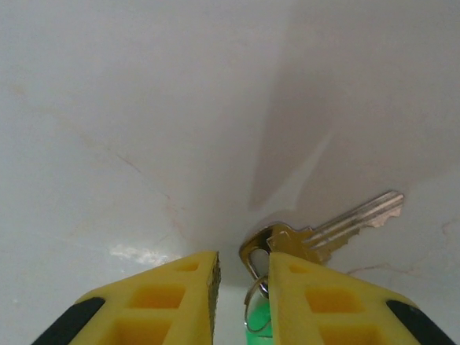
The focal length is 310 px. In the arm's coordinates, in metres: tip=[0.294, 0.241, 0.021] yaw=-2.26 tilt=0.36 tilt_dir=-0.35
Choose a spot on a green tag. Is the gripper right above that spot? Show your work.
Green tag: pixel (261, 315)
Spot straight below the gripper: (246, 256)
Offset right in the image: about 0.005 m
Offset up in the image: about -0.020 m
Image right, in the arm's axes = (cos(yaw), sin(yaw)) = (cos(-2.26), sin(-2.26)) = (-0.636, -0.772)
Image up, in the arm's axes = (-sin(yaw), cos(yaw)) = (0.772, -0.636)
Move = offset right * image right + offset up * image up = 0.005 * (-0.636, -0.772) + (-0.020) * (0.772, -0.636) = (-0.019, 0.009) m
Target = tip + move = (0.294, 0.241) + (-0.019, 0.009) = (0.275, 0.250) m
Length of the move = sqrt((-0.019)^2 + 0.009^2) = 0.021 m
Lined up (within 0.02 m)? 0.021 >= 0.02, so no
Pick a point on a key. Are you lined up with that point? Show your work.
Key: pixel (312, 244)
Spot straight below the gripper: (246, 256)
Offset right in the image: about 0.021 m
Offset up in the image: about 0.004 m
Image right, in the arm's axes = (cos(yaw), sin(yaw)) = (cos(-2.26), sin(-2.26)) = (-0.636, -0.772)
Image up, in the arm's axes = (-sin(yaw), cos(yaw)) = (0.772, -0.636)
Move = offset right * image right + offset up * image up = 0.021 * (-0.636, -0.772) + 0.004 * (0.772, -0.636) = (-0.010, -0.019) m
Target = tip + move = (0.294, 0.241) + (-0.010, -0.019) = (0.284, 0.222) m
Length of the move = sqrt((-0.010)^2 + (-0.019)^2) = 0.021 m
Lined up (within 0.02 m)? 0.021 >= 0.02, so no
